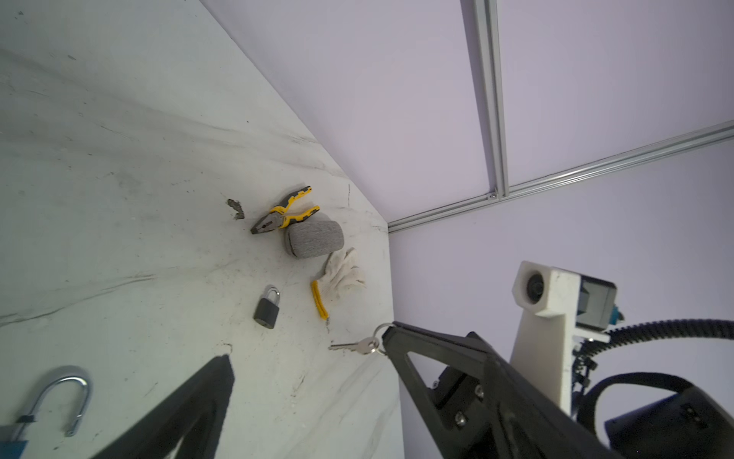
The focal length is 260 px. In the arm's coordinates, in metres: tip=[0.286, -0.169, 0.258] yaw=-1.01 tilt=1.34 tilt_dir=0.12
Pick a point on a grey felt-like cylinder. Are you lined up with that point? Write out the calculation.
Grey felt-like cylinder: at (314, 240)
Going straight down, the gripper lands at: (62, 399)
Gap right in the image ≈ 0.205 m
Gap up in the image ≈ 0.224 m
Image right, in the arm's axes = (cos(yaw), sin(yaw)) = (cos(-1.01), sin(-1.01)) = (0.532, -0.847)
Image up, in the arm's axes = (-sin(yaw), cos(yaw)) = (0.847, 0.532)
Move = gap right * image right + gap up * image up = 0.205 * (0.532, -0.847) + 0.224 * (0.847, 0.532) = (0.299, -0.054) m
Goal = tip + move = (0.286, -0.169) + (0.299, -0.054) = (0.585, -0.223) m
Length of the move = sqrt(0.299^2 + (-0.054)^2) = 0.304 m
Lined up (within 0.02 m)? 0.304 >= 0.02, so no
